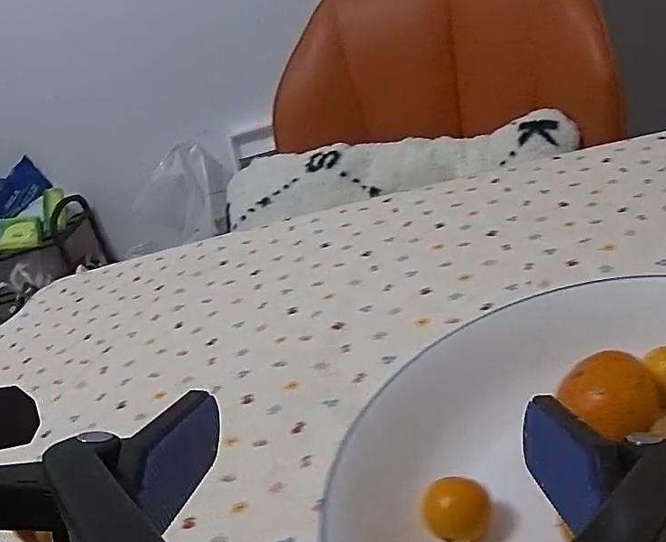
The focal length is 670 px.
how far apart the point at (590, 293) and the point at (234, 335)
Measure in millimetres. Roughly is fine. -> About 235 mm
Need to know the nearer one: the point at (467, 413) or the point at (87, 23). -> The point at (467, 413)
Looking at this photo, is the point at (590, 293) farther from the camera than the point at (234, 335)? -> No
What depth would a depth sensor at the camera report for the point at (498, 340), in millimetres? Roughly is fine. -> About 287 mm
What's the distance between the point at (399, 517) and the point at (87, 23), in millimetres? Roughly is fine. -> About 1807 mm
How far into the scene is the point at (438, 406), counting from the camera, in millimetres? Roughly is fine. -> About 272 mm
